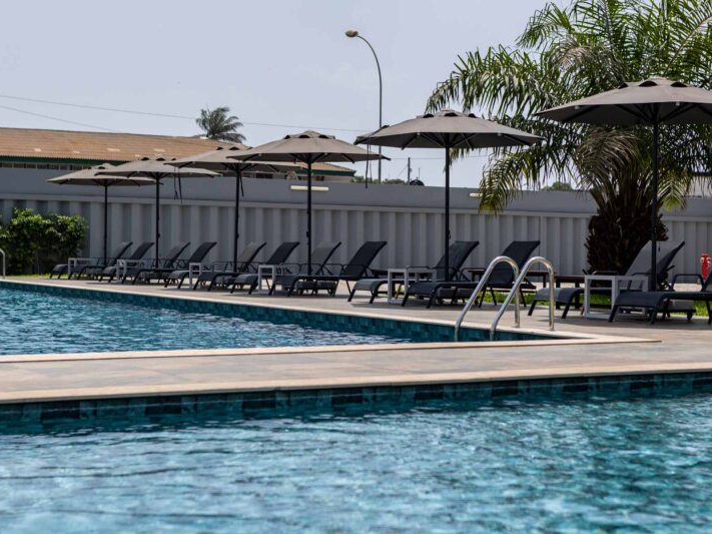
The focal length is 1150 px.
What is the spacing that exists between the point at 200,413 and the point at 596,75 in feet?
37.7

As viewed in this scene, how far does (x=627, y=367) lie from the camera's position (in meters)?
6.84

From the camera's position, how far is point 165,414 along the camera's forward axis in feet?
18.0

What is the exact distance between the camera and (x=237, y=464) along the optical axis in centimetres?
469

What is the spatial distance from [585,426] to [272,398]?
1560 millimetres

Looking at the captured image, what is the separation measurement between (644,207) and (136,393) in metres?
11.5

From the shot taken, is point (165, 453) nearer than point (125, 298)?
Yes

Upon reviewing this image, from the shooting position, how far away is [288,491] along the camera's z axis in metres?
4.23

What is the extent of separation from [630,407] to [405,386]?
4.17 feet

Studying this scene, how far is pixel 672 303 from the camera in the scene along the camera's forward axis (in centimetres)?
1183

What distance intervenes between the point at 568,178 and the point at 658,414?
1024cm

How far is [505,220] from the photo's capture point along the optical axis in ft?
89.2

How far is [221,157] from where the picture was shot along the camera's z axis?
18.0 meters

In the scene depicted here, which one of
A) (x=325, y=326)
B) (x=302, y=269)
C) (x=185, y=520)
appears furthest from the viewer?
(x=302, y=269)

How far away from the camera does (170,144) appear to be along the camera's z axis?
52.7 meters

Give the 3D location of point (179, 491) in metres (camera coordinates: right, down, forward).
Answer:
(-0.65, 0.82, 4.21)

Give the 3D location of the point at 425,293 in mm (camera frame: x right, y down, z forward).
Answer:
(815, 307, 13523)

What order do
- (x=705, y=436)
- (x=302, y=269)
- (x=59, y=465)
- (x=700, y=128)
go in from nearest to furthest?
(x=59, y=465)
(x=705, y=436)
(x=700, y=128)
(x=302, y=269)

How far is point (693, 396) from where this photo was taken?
6687mm

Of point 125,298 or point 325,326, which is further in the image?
point 125,298

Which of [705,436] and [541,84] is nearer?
[705,436]

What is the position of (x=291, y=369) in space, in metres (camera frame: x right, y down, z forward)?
(-0.37, 0.59, 6.62)

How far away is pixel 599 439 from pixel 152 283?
16.9 meters
